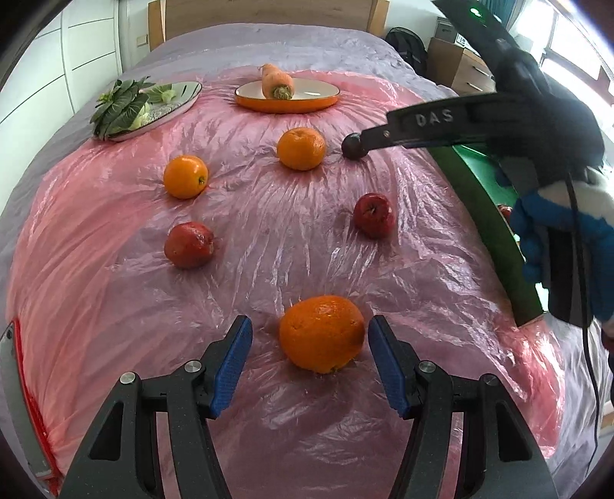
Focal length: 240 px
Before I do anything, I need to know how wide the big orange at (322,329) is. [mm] 43 mm.
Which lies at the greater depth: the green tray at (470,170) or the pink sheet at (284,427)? The green tray.
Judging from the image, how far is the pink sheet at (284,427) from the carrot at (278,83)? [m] 0.372 m.
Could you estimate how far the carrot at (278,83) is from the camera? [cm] 26.4 cm.
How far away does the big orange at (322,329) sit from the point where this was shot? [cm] 10.7 cm.
